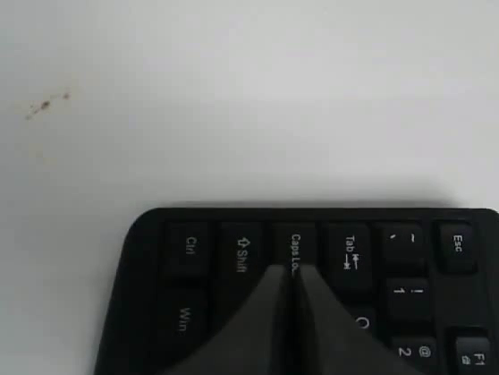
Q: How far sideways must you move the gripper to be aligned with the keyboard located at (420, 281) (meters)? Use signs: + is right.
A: +0.045
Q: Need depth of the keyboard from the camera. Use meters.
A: 0.151
